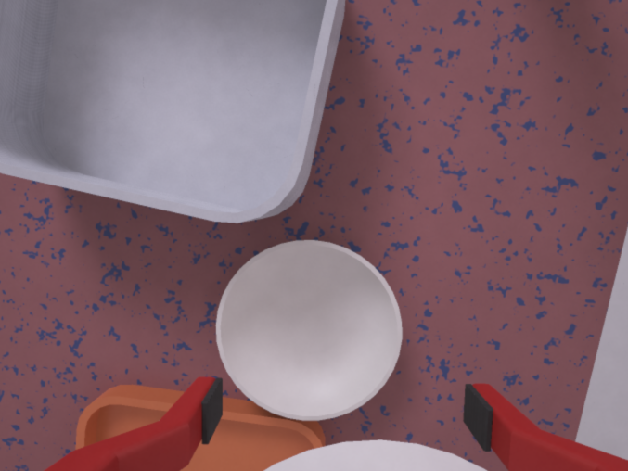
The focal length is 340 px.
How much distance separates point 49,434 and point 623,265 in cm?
152.2

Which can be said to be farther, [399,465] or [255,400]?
[255,400]

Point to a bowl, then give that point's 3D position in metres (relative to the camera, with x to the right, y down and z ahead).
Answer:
(309,330), at (-0.003, 0.070, 0.245)

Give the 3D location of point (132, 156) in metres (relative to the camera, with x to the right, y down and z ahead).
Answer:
(-0.130, -0.057, 0.242)

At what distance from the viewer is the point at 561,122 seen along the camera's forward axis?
22.9 cm

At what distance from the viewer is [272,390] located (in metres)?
0.235

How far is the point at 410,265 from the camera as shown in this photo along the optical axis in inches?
9.53

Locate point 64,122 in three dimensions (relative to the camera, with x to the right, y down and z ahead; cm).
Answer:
(-17.7, -8.0, 24.2)

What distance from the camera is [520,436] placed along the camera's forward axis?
0.090 meters

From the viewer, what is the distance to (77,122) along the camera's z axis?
0.241 m

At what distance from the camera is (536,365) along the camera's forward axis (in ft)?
0.801

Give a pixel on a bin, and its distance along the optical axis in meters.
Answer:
(160, 93), 0.237 meters

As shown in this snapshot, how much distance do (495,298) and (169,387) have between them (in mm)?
254

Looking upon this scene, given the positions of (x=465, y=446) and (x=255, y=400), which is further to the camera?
(x=465, y=446)

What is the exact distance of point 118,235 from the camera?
0.250m

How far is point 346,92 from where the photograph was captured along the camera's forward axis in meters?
0.234

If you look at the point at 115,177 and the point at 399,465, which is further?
the point at 115,177

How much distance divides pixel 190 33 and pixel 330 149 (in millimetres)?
124

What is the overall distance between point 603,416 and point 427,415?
140.8cm
